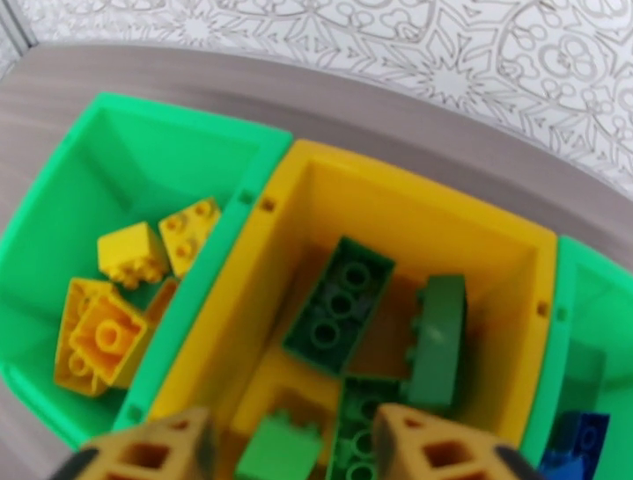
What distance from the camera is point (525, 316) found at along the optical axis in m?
0.120

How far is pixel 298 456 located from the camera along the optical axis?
14.8cm

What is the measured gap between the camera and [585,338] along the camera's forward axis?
171mm

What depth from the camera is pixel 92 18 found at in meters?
0.311

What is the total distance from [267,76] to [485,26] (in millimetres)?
176

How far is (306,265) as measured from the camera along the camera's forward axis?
198 millimetres

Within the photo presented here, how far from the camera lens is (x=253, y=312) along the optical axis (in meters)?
0.141

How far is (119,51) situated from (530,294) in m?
0.406

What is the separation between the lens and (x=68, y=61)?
1.021ft

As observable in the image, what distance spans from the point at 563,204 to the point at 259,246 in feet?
0.759

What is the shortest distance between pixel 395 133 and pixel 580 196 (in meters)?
0.161

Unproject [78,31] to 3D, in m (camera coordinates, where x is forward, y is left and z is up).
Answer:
(0.338, 0.307, 0.276)

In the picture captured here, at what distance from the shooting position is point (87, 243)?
188 millimetres

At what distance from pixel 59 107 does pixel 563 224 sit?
0.452 m

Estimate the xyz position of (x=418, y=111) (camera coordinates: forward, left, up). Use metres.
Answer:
(0.257, -0.077, 0.096)

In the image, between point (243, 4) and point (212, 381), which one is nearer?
point (212, 381)

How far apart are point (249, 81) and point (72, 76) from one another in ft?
0.703

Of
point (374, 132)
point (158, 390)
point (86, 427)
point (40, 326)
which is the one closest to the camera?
point (158, 390)

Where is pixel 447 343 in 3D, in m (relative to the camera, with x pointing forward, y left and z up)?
(0.151, -0.058, -0.045)

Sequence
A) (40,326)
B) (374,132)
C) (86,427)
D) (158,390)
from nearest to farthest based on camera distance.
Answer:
(158,390)
(86,427)
(40,326)
(374,132)

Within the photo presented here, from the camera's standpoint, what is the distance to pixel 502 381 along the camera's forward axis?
0.384ft

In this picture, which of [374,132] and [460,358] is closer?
[460,358]
